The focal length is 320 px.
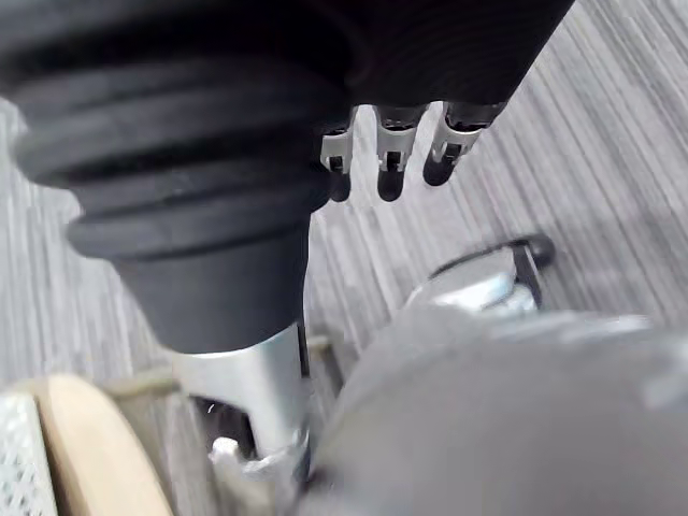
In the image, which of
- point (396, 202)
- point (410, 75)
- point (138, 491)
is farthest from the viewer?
point (396, 202)

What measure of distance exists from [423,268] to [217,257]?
57.1cm

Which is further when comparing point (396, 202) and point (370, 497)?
point (396, 202)

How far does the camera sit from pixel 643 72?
0.497 meters

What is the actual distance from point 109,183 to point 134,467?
27.5cm

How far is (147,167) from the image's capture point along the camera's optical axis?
47 millimetres

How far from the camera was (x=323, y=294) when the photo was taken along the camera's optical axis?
0.669m

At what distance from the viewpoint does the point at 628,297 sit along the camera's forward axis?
0.470m

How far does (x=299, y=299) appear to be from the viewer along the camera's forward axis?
0.072 meters

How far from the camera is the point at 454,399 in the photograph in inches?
6.12

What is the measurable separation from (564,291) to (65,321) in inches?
51.06

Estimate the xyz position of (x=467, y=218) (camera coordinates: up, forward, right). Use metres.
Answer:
(0.089, 0.577, 0.233)

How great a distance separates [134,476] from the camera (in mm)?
238

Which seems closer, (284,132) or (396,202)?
(284,132)

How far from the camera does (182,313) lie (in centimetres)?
6.1

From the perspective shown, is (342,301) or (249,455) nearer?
(249,455)

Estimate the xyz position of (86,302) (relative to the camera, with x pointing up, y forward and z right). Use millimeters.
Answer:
(-100, 972, -743)

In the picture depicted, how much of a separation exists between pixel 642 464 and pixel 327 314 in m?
0.555

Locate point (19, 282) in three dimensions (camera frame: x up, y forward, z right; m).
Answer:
(-0.047, 1.143, -1.116)

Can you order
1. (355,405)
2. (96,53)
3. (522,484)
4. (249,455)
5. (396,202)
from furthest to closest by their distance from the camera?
(396,202) → (355,405) → (522,484) → (249,455) → (96,53)

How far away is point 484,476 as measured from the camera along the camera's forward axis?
0.422 feet

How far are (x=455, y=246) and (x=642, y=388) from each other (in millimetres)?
451

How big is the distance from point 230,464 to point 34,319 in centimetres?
137.8
